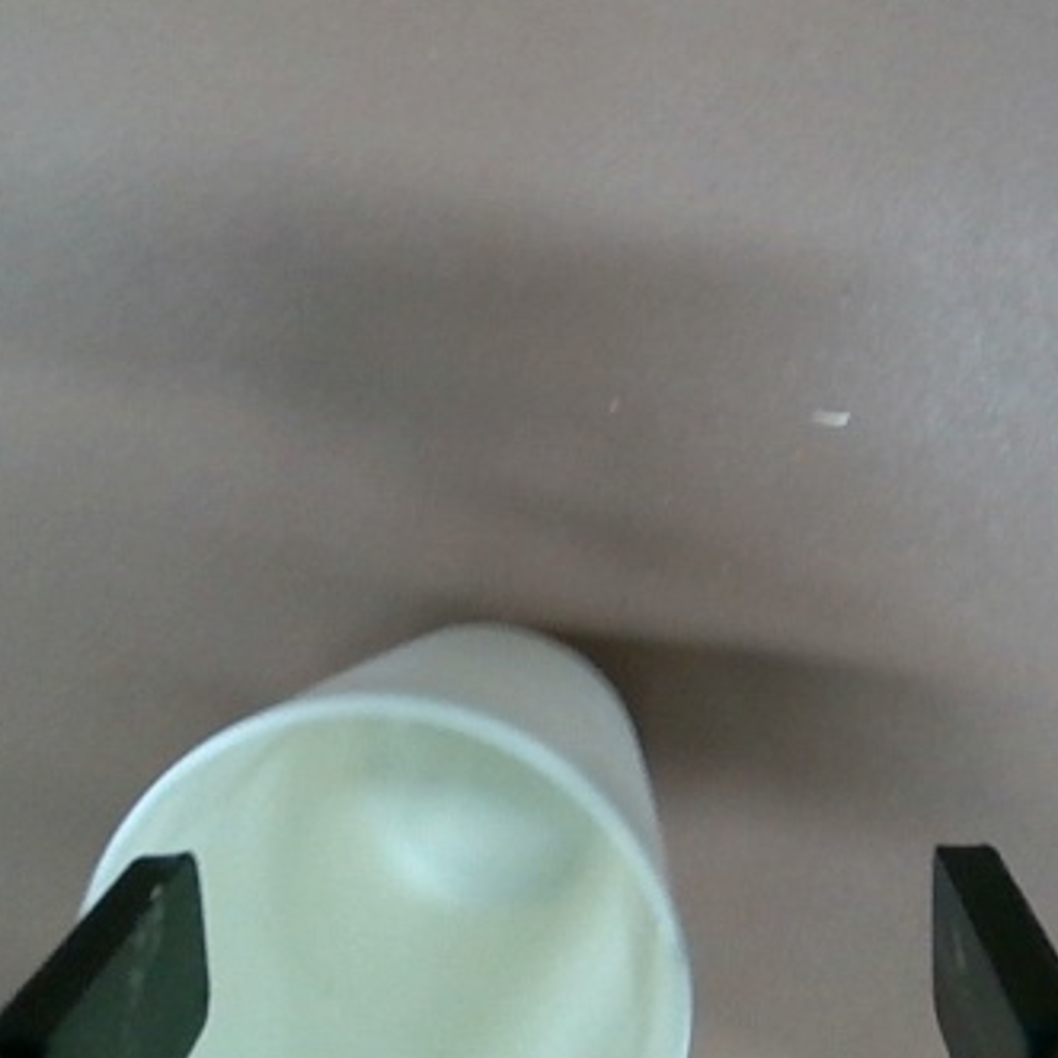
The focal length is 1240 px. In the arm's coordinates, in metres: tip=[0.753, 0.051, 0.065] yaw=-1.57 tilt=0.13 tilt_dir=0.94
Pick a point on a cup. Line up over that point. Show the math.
Cup: pixel (445, 947)
Where the gripper would land: (611, 762)
Error right in the picture: about -0.030 m
Error up in the picture: about -0.035 m
Picture right, in the arm's axes = (cos(yaw), sin(yaw)) = (cos(-1.57), sin(-1.57)) = (0.001, -1.000)
Picture up, in the arm's axes = (-sin(yaw), cos(yaw)) = (1.000, 0.001)
Move = error right * picture right + error up * picture up = -0.030 * (0.001, -1.000) + (-0.035) * (1.000, 0.001) = (-0.035, 0.030) m
New position = tip + move = (0.753, 0.051) + (-0.035, 0.030) = (0.718, 0.081) m
Distance to move = sqrt((-0.035)^2 + 0.030^2) = 0.046 m
Lined up already (within 0.02 m)? 0.046 >= 0.02, so no
